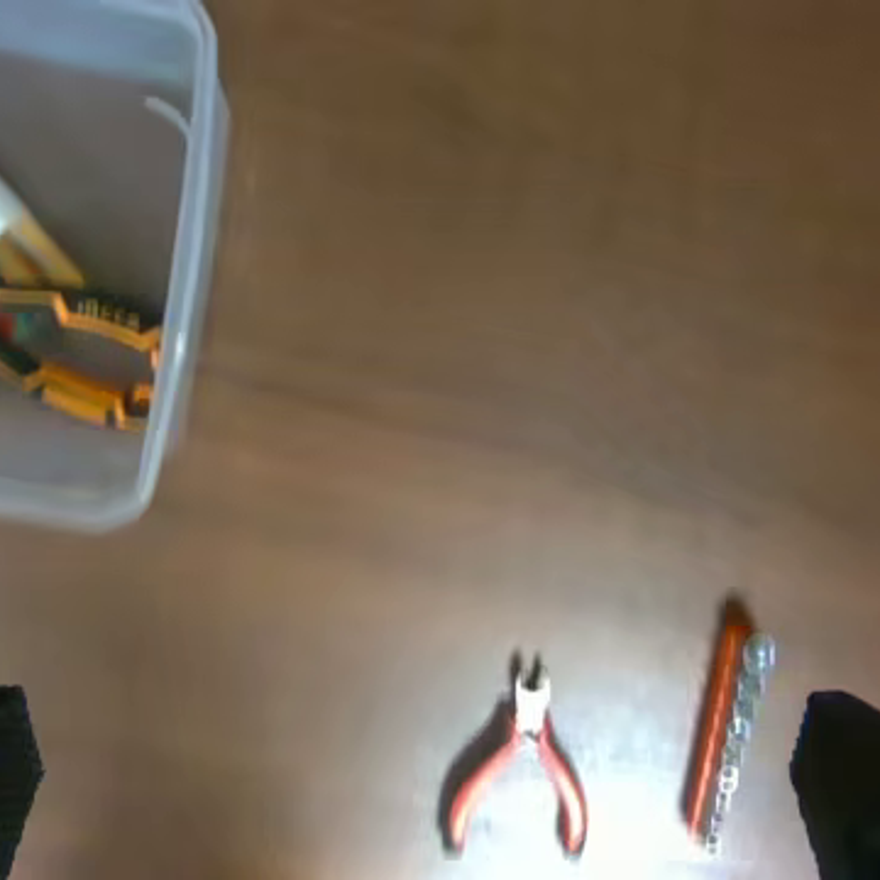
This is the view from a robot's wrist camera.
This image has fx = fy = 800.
Aiming the tool tip at the container at (x=74, y=81) without moving forward requires 0.150 m left and 0.070 m up.
Only counting the approach direction, the container at (x=74, y=81) is forward of the fingertip plane by 0.312 m.
